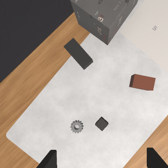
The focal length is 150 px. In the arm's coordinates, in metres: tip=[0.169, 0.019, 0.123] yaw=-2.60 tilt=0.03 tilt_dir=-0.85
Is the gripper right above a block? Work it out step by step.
Block: pixel (101, 123)
Spot straight below the gripper: (102, 120)
Gap right in the image ≈ 0.000 m
Gap up in the image ≈ -0.008 m
Image right, in the arm's axes = (cos(yaw), sin(yaw)) = (cos(-2.60), sin(-2.60)) = (-0.857, -0.516)
Image up, in the arm's axes = (-sin(yaw), cos(yaw)) = (0.516, -0.857)
Move = gap right × image right + gap up × image up = 0.000 × (-0.857, -0.516) + (-0.008) × (0.516, -0.857) = (-0.004, 0.007) m
Goal = tip + move = (0.169, 0.019) + (-0.004, 0.007) = (0.165, 0.026) m
Length of the move = √((-0.004)² + 0.007²) = 0.008 m
Lined up (within 0.02 m)? 0.008 < 0.02, so yes
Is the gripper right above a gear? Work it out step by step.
Gear: pixel (75, 129)
Spot straight below the gripper: (102, 120)
Gap right in the image ≈ -0.062 m
Gap up in the image ≈ -0.022 m
Image right, in the arm's axes = (cos(yaw), sin(yaw)) = (cos(-2.60), sin(-2.60)) = (-0.857, -0.516)
Image up, in the arm's axes = (-sin(yaw), cos(yaw)) = (0.516, -0.857)
Move = gap right × image right + gap up × image up = -0.062 × (-0.857, -0.516) + (-0.022) × (0.516, -0.857) = (0.042, 0.051) m
Goal = tip + move = (0.169, 0.019) + (0.042, 0.051) = (0.211, 0.070) m
Length of the move = √(0.042² + 0.051²) = 0.066 m
Lined up (within 0.02 m)? 0.066 ≥ 0.02, so no
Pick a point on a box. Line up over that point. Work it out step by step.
Box: pixel (103, 16)
Spot straight below the gripper: (102, 120)
Gap right in the image ≈ 0.005 m
Gap up in the image ≈ 0.194 m
Image right, in the arm's axes = (cos(yaw), sin(yaw)) = (cos(-2.60), sin(-2.60)) = (-0.857, -0.516)
Image up, in the arm's axes = (-sin(yaw), cos(yaw)) = (0.516, -0.857)
Move = gap right × image right + gap up × image up = 0.005 × (-0.857, -0.516) + 0.194 × (0.516, -0.857) = (0.096, -0.169) m
Goal = tip + move = (0.169, 0.019) + (0.096, -0.169) = (0.265, -0.150) m
Length of the move = √(0.096² + (-0.169)²) = 0.194 m
Lined up already (within 0.02 m)? 0.194 ≥ 0.02, so no
